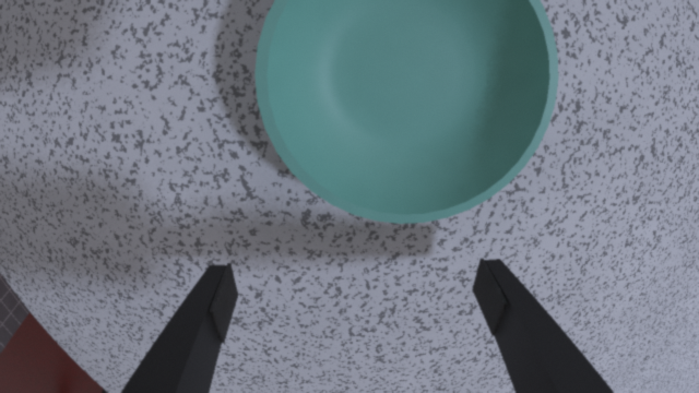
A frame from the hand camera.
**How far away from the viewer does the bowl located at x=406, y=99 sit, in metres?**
0.100 metres

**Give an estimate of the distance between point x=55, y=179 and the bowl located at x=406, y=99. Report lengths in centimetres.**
13.9 centimetres

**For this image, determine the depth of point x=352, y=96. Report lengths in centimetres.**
9.9 centimetres

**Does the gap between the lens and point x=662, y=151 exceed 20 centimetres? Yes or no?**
No

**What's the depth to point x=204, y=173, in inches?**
4.4 inches

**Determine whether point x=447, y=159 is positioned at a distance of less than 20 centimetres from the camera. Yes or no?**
Yes

